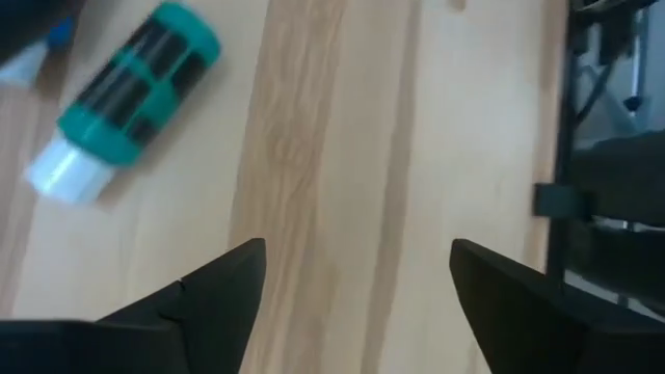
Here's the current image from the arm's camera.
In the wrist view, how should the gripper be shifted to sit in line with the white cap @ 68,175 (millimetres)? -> Getting the TCP in line with the white cap @ 68,175 takes 121 millimetres to the left and 14 millimetres up.
